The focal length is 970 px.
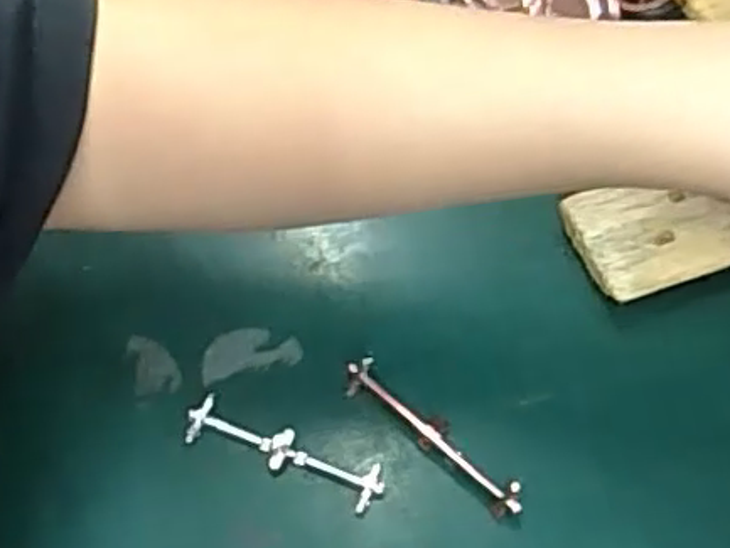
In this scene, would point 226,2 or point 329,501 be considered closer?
point 226,2

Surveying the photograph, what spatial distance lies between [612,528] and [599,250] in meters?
0.099

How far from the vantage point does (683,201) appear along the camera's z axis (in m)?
0.376

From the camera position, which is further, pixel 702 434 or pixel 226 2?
pixel 702 434

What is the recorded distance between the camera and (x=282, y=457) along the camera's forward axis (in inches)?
13.39

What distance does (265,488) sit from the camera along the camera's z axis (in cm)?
33.7

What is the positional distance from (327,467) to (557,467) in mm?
77

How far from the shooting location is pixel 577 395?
35.2cm

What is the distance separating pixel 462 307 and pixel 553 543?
9.0 cm

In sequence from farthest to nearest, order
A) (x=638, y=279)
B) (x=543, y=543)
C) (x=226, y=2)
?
(x=638, y=279) → (x=543, y=543) → (x=226, y=2)

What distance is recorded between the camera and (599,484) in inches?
13.18

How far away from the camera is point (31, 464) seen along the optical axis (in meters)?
0.342

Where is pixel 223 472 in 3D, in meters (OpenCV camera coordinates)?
(-0.049, 0.068, 0.339)

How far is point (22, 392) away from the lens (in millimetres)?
355

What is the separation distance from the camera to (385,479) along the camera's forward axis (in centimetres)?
33.5

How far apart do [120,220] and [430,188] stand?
0.099m

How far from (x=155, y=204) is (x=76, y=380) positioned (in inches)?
3.80

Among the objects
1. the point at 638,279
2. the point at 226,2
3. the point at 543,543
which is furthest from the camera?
the point at 638,279

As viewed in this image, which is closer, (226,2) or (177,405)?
(226,2)

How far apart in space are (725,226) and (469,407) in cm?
11.8

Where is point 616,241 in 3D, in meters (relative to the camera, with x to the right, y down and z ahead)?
(0.093, -0.013, 0.368)

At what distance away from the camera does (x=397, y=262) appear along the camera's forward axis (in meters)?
0.383

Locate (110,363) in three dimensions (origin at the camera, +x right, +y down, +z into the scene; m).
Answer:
(-0.096, 0.034, 0.364)
